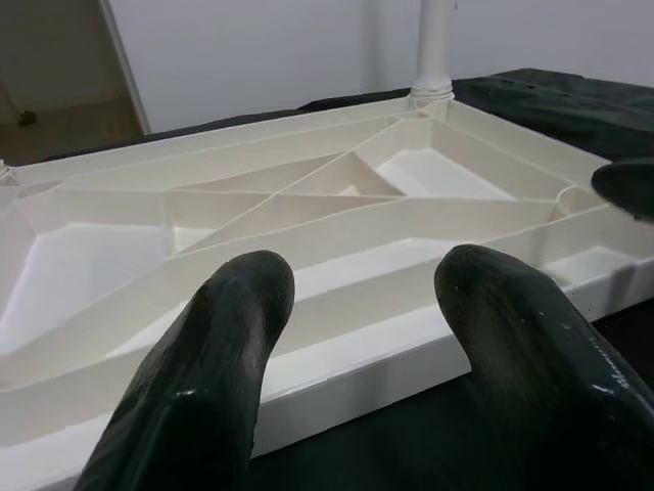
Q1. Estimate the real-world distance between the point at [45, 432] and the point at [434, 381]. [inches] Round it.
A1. Close to 6 inches.

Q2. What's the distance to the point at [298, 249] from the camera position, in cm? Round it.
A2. I'd estimate 23 centimetres.

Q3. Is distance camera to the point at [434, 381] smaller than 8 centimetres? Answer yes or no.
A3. no

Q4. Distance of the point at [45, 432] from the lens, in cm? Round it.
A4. I'd estimate 15 centimetres.

